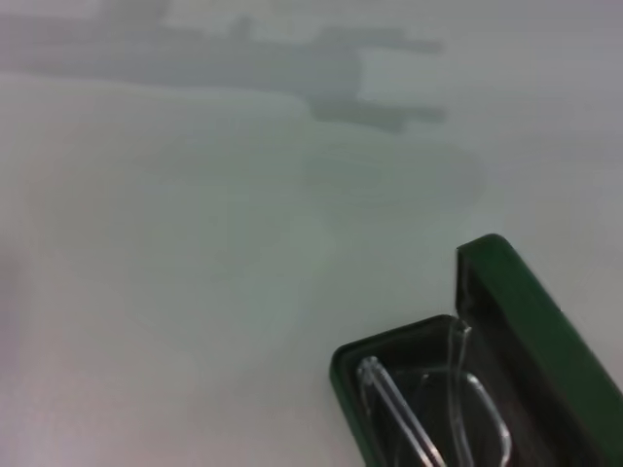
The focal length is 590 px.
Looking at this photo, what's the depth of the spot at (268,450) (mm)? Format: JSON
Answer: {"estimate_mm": 239}
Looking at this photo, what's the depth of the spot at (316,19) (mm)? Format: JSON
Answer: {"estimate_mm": 435}
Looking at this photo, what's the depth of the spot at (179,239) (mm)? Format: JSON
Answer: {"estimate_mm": 302}
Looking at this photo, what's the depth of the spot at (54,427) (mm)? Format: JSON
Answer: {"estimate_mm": 238}
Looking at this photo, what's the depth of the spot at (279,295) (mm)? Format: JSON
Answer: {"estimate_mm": 287}
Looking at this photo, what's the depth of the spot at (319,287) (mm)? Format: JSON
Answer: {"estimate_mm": 292}
